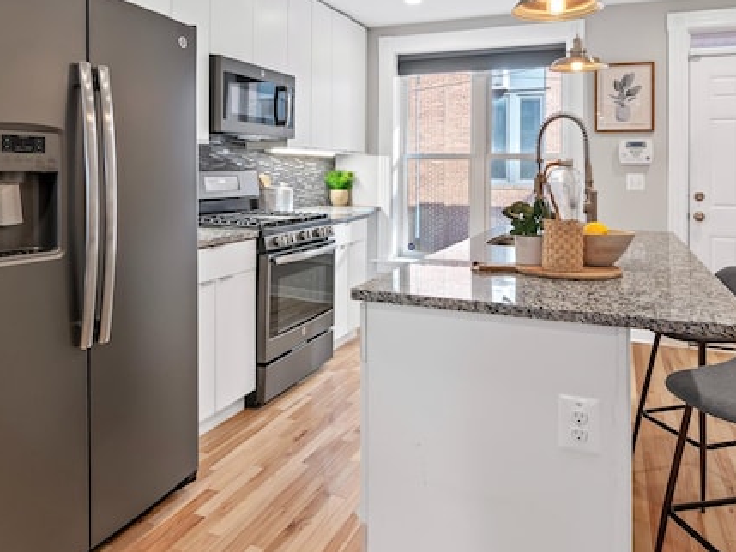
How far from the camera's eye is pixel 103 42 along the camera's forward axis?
187 centimetres

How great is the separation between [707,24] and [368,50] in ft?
8.11

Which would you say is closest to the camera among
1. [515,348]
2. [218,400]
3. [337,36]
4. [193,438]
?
[515,348]

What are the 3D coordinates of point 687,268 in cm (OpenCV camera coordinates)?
(95, -2, 189)

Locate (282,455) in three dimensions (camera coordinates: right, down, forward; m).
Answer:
(-0.37, 0.77, 2.78)

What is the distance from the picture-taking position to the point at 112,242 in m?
1.88

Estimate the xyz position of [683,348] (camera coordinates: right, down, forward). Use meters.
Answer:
(2.20, 0.50, 4.44)

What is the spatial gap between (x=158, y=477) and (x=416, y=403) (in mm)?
1186

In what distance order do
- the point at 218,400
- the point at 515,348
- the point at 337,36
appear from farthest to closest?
the point at 337,36
the point at 218,400
the point at 515,348

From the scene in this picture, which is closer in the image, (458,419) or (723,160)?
(458,419)

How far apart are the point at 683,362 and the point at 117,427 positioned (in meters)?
3.51

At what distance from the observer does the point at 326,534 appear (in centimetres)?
218

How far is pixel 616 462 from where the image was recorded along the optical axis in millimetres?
1334

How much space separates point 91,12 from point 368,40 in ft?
11.8

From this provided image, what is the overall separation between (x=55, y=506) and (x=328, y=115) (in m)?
3.27

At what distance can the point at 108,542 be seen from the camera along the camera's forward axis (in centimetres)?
210

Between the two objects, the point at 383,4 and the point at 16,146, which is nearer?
the point at 16,146

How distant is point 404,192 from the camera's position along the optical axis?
531 centimetres

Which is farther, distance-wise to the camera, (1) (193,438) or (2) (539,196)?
(1) (193,438)

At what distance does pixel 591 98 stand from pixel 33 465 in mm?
4096

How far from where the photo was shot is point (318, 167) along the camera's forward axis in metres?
5.02

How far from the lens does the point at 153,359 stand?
7.13 feet

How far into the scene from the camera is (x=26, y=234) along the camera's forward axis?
1756 mm
